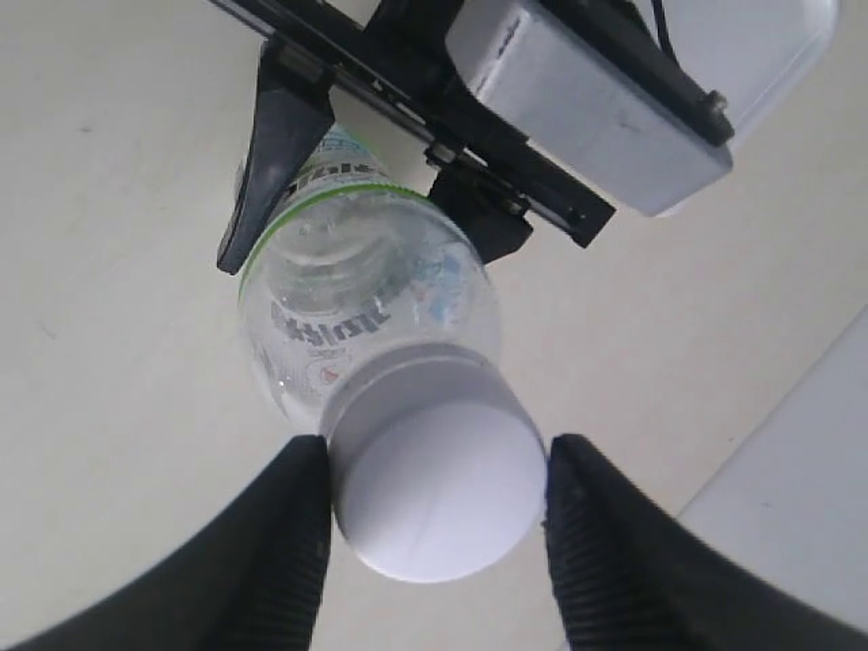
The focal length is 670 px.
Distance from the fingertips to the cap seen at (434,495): 1.3cm.
